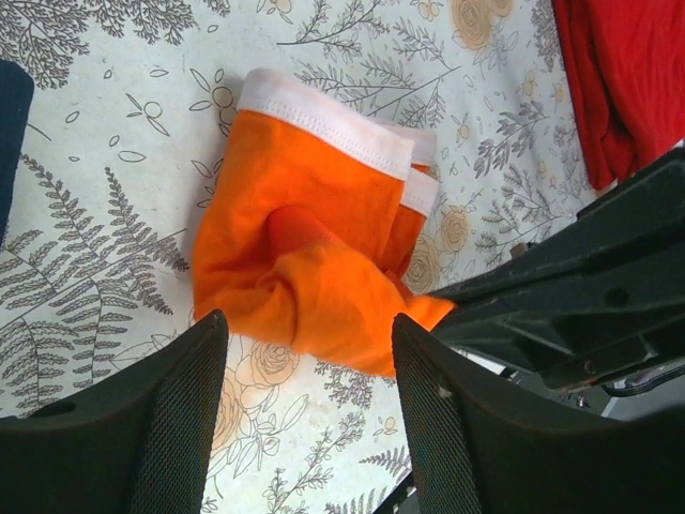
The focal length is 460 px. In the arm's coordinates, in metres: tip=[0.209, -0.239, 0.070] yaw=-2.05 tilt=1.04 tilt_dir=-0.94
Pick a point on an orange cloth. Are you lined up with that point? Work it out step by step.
Orange cloth: pixel (291, 262)
Where the gripper would land if lowered straight down: (298, 317)
Gap right in the picture ~ -0.002 m
Gap up in the picture ~ 0.018 m
Picture right, in the arm's axes = (cos(yaw), sin(yaw)) = (cos(-2.05), sin(-2.05)) = (-0.461, -0.887)
Picture up, in the arm's axes = (-sin(yaw), cos(yaw)) = (0.887, -0.461)
Move = gap right * picture right + gap up * picture up = -0.002 * (-0.461, -0.887) + 0.018 * (0.887, -0.461) = (0.017, -0.007) m
Goal = tip + move = (0.209, -0.239) + (0.017, -0.007) = (0.226, -0.246) m
Distance to move = sqrt(0.017**2 + (-0.007)**2) = 0.018 m
Lined up (within 0.02 m)? 0.018 < 0.02, so yes
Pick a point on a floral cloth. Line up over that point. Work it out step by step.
Floral cloth: pixel (446, 66)
Where the gripper would land if lowered straight down: (298, 317)
Gap right in the picture ~ 0.147 m
Gap up in the picture ~ 0.142 m
Picture right, in the arm's axes = (cos(yaw), sin(yaw)) = (cos(-2.05), sin(-2.05)) = (-0.461, -0.887)
Picture up, in the arm's axes = (-sin(yaw), cos(yaw)) = (0.887, -0.461)
Move = gap right * picture right + gap up * picture up = 0.147 * (-0.461, -0.887) + 0.142 * (0.887, -0.461) = (0.058, -0.196) m
Goal = tip + move = (0.209, -0.239) + (0.058, -0.196) = (0.267, -0.435) m
Distance to move = sqrt(0.058**2 + (-0.196)**2) = 0.204 m
Lined up already (within 0.02 m)? 0.204 >= 0.02, so no
